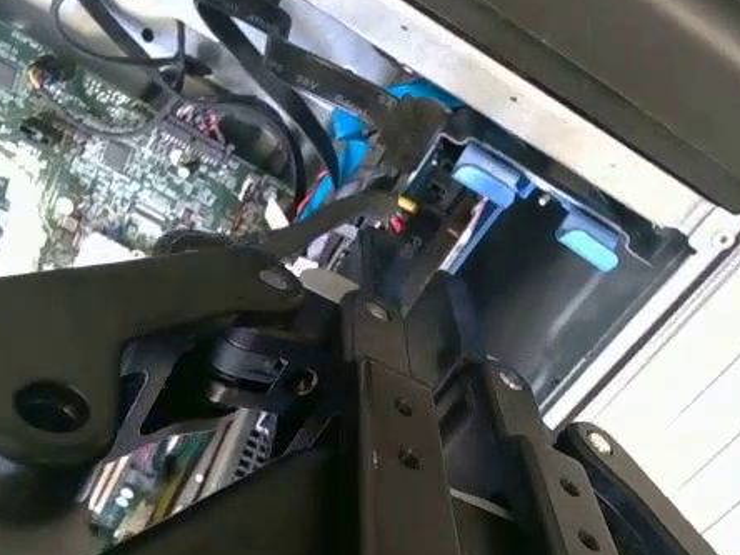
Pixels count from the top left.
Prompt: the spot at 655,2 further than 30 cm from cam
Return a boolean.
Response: False

